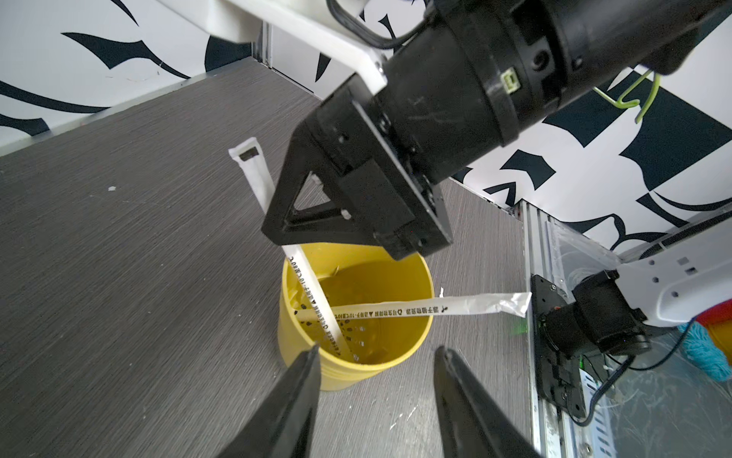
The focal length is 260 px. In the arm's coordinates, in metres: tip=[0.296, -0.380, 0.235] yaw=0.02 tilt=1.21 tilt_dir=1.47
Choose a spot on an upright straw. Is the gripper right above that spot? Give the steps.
Upright straw: at (313, 292)
Spot straight below the gripper: (303, 423)
Error right in the image ≈ -0.020 m, after correcting for the viewing angle (in raw pixels, the point is right of the landing spot)
Error up in the image ≈ 0.057 m
Image right, in the arm's axes = (cos(yaw), sin(yaw)) = (cos(0.02), sin(0.02)) = (1.000, 0.020)
Image up, in the arm's axes = (-sin(yaw), cos(yaw)) = (-0.020, 1.000)
Move = error right * image right + error up * image up = -0.020 * (1.000, 0.020) + 0.057 * (-0.020, 1.000) = (-0.021, 0.057) m
New position = tip + move = (0.296, -0.380) + (-0.021, 0.057) = (0.275, -0.323) m
Length of the move = sqrt((-0.021)^2 + 0.057^2) = 0.061 m
Lined up (within 0.02 m)? 0.061 >= 0.02, so no
